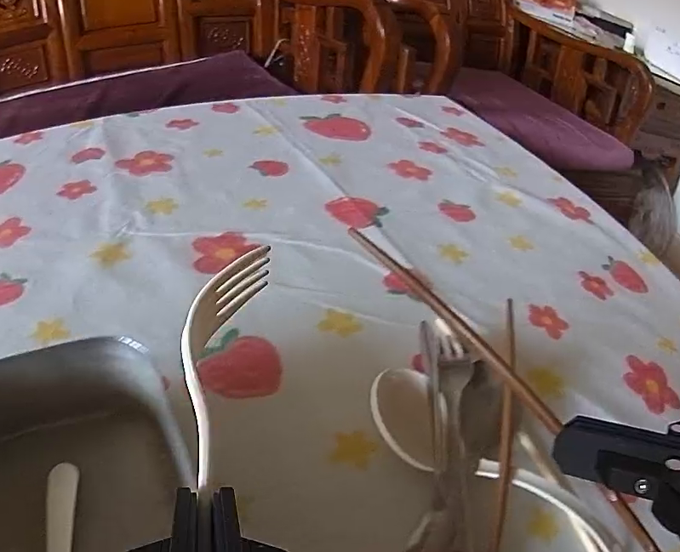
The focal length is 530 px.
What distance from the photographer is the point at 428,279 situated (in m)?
0.384

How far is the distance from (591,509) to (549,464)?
0.122ft

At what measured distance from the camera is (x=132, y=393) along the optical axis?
234 mm

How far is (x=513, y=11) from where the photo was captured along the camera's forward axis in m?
1.442

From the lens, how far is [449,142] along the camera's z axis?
2.021 ft

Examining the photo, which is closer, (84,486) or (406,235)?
(84,486)

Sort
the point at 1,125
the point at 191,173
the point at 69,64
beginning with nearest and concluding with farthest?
the point at 191,173 < the point at 1,125 < the point at 69,64

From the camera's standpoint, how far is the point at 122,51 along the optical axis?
41.96 inches

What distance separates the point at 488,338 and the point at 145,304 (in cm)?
22.8

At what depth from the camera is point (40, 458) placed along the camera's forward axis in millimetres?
213

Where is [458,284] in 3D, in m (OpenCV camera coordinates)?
(0.089, 0.004, 0.387)

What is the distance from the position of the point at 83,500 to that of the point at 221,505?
14.5 cm

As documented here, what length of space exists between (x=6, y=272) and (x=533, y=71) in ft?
5.051

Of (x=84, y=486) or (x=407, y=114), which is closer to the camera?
(x=84, y=486)

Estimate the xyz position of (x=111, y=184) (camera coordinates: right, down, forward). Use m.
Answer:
(-0.197, -0.087, 0.431)

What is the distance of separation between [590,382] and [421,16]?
73.6cm

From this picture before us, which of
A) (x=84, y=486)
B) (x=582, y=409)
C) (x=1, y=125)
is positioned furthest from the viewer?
(x=1, y=125)

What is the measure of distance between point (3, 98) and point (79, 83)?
17.8cm

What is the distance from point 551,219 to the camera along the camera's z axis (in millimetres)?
509

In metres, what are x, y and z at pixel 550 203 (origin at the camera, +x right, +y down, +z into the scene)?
(0.233, -0.085, 0.541)

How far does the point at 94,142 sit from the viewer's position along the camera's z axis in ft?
1.650

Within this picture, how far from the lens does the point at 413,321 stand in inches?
13.51

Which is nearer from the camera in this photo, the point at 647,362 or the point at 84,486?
the point at 84,486
